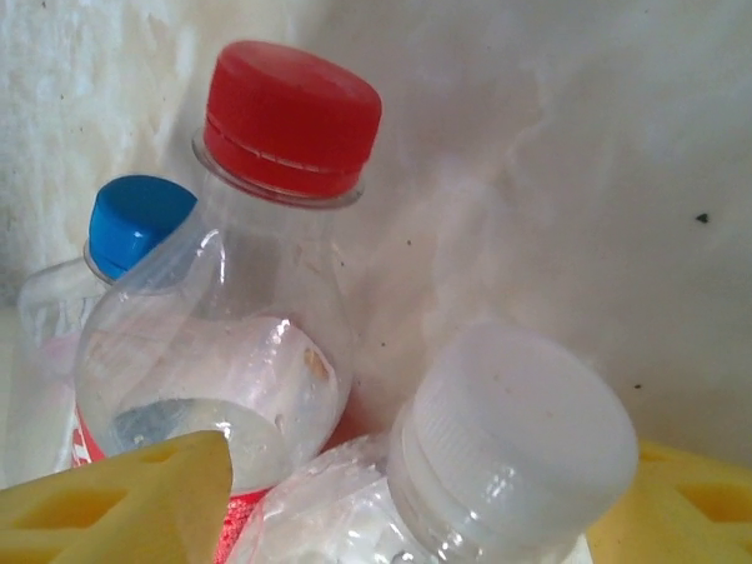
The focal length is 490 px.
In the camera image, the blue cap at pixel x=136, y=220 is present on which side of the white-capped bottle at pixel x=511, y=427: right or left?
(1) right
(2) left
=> 2
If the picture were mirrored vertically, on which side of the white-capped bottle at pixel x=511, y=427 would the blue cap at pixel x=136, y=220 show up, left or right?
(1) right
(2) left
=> 2
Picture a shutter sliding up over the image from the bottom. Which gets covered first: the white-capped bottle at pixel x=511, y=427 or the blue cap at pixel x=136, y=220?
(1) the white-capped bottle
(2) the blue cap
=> 1
